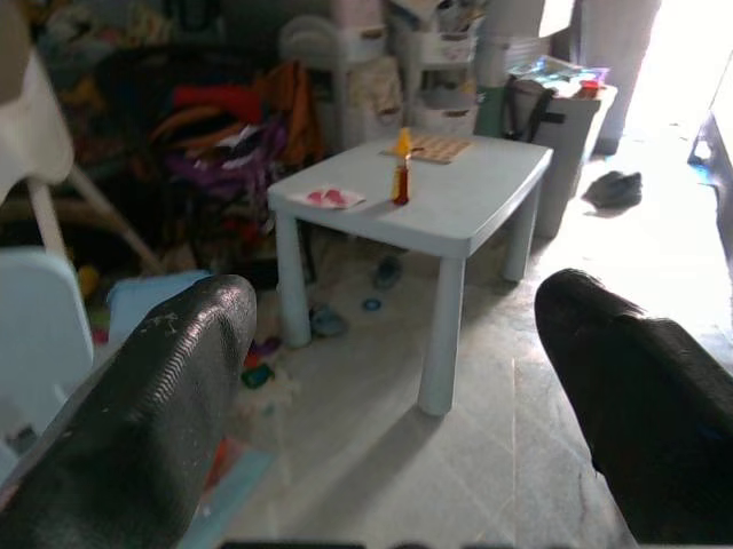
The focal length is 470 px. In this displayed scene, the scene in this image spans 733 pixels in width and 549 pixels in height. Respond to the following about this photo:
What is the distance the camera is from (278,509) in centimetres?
88.9

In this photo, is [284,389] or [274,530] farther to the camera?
[284,389]

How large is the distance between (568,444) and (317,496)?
21.76 inches

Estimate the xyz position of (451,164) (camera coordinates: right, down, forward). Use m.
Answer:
(0.221, -0.295, 1.231)

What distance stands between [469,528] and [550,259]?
1081 mm

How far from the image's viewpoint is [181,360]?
6.9cm

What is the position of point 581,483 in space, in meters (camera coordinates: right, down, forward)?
(0.434, 0.424, 0.944)

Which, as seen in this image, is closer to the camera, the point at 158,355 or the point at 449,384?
the point at 158,355

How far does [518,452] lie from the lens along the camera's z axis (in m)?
1.00

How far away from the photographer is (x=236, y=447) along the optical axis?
1.00 meters

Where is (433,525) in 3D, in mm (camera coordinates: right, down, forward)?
(123, 470, 872)

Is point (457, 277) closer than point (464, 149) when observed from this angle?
Yes

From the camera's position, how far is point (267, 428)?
3.439ft

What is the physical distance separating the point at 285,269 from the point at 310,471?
0.48m

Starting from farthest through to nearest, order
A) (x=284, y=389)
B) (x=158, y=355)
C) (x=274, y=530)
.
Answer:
(x=284, y=389) → (x=274, y=530) → (x=158, y=355)

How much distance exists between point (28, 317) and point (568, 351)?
579 millimetres

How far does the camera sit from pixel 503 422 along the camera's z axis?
1069 mm

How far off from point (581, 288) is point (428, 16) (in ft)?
5.02

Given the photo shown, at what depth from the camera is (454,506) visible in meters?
0.90

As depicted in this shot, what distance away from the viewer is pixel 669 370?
0.218 ft

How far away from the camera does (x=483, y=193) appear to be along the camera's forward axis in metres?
1.05

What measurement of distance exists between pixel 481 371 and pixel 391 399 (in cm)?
25.7

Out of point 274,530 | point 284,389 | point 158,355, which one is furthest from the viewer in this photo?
point 284,389
